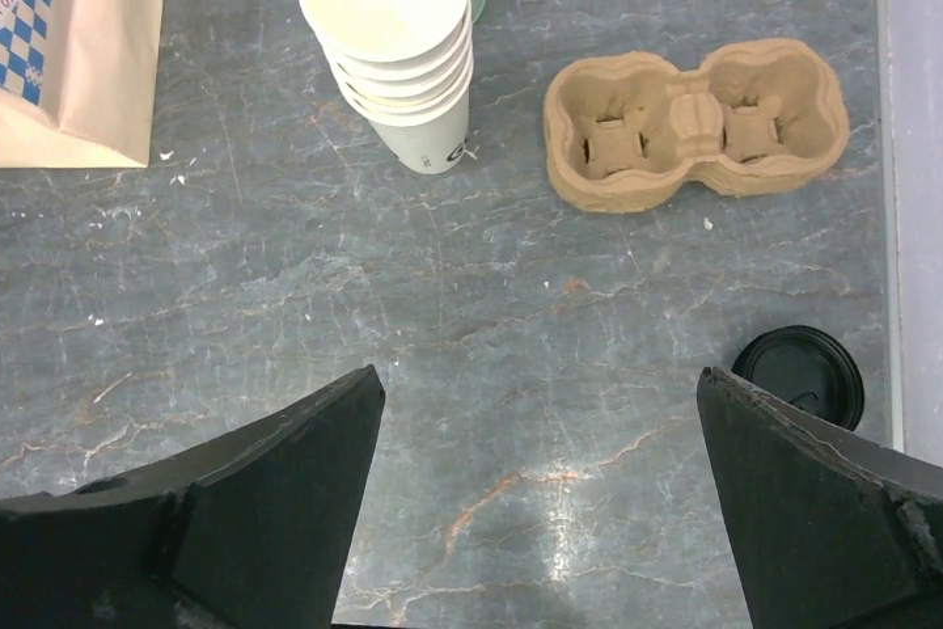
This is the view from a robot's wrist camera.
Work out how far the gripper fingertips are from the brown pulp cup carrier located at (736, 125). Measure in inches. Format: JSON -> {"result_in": 15}
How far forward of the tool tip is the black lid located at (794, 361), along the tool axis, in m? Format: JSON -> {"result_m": 0.16}
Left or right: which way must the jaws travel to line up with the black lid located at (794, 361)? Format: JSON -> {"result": "right"}
